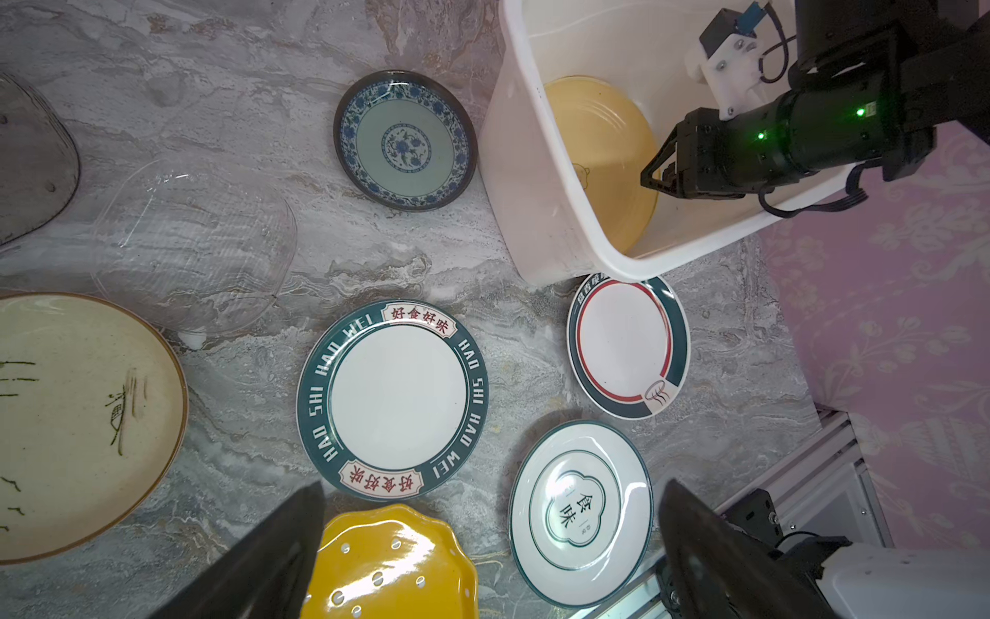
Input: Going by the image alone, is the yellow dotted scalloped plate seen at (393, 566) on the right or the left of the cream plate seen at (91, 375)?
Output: Right
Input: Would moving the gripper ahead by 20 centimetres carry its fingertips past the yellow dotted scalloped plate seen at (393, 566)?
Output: Yes
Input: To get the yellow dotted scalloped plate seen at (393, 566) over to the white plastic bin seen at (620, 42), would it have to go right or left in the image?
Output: Right
